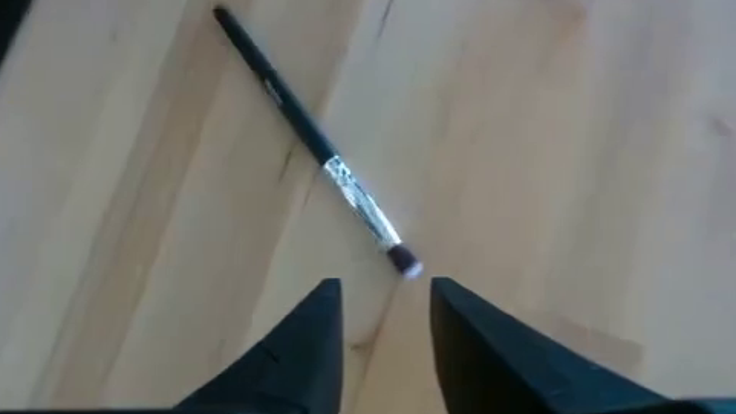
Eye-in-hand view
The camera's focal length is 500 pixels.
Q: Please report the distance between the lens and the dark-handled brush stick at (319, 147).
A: 19.2 centimeters.
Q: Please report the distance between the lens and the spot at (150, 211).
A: 19.3 centimeters.
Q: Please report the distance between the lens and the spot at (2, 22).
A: 21.5 centimeters.
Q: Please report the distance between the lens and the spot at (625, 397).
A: 6.1 centimeters.
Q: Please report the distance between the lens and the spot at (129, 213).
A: 19.3 centimeters.
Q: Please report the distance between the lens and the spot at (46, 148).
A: 20.0 centimeters.
